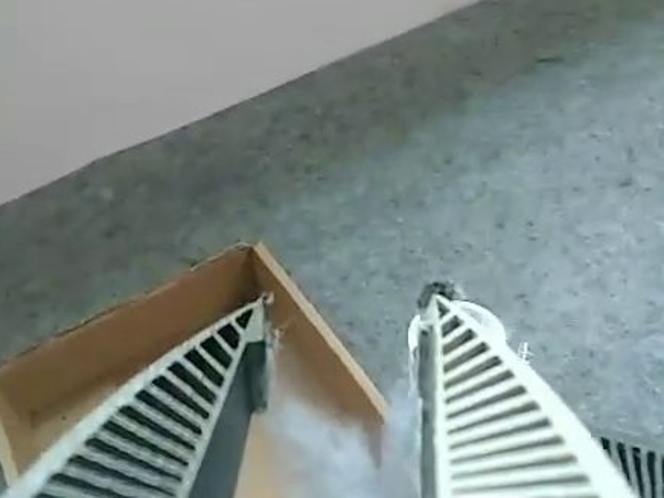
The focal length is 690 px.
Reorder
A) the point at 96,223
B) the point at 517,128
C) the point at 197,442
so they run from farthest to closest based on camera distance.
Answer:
1. the point at 517,128
2. the point at 96,223
3. the point at 197,442

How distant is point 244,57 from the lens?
18.99 inches

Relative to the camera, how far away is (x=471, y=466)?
9.0 centimetres

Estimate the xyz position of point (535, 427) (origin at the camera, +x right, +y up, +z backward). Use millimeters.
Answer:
(27, -23, -95)

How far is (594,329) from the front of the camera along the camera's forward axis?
36.5cm

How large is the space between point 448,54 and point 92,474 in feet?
1.61

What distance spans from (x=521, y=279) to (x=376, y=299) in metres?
0.08

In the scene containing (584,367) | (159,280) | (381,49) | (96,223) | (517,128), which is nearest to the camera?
(584,367)

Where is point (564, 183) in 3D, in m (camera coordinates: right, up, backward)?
(0.142, 0.041, -0.433)

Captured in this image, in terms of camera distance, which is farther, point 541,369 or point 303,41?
point 303,41

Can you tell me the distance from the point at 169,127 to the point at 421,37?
213 mm

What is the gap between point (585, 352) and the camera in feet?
1.17

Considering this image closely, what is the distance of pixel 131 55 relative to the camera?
43.3 cm

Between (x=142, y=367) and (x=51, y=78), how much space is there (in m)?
0.19

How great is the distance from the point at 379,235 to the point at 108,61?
20.4 centimetres

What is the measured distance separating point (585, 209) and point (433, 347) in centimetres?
33.2

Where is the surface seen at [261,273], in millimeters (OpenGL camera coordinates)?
(-37, -13, -360)

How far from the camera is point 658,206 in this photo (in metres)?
0.42

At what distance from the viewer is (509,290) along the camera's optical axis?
0.38m

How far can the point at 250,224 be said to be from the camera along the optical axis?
0.42 m

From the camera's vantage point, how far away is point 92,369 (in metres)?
0.35

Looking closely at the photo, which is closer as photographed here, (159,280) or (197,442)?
(197,442)

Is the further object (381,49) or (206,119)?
(381,49)
